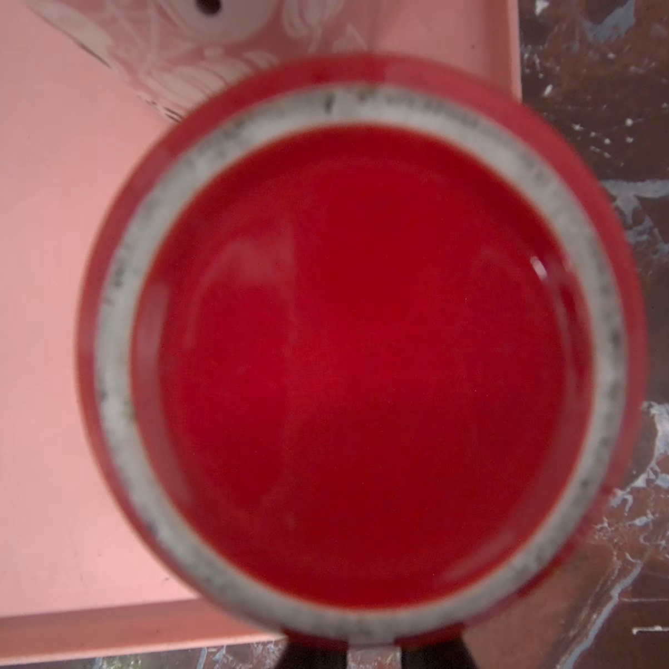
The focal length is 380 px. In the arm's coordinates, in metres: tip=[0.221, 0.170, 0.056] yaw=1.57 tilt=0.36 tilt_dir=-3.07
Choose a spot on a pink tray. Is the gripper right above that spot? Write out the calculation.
Pink tray: pixel (1, 567)
Spot straight below the gripper: (376, 465)
Offset right in the picture ≈ -0.147 m
Offset up in the picture ≈ -0.041 m
Picture right, in the arm's axes = (cos(yaw), sin(yaw)) = (cos(1.57), sin(1.57)) = (0.001, 1.000)
Picture up, in the arm's axes = (-sin(yaw), cos(yaw)) = (-1.000, 0.001)
Move = offset right × picture right + offset up × picture up = -0.147 × (0.001, 1.000) + (-0.041) × (-1.000, 0.001) = (0.041, -0.147) m
Goal = tip + move = (0.221, 0.170) + (0.041, -0.147) = (0.262, 0.023) m
Length of the move = √(0.041² + (-0.147)²) = 0.153 m
Lined up (within 0.02 m)? 0.153 ≥ 0.02, so no
